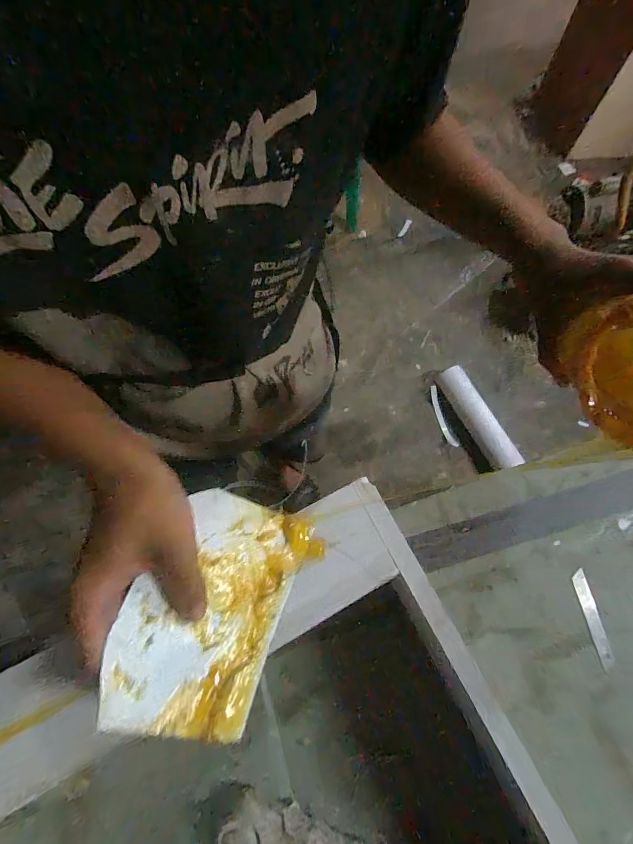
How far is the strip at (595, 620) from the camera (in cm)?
43.0
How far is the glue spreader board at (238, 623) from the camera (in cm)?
27.3
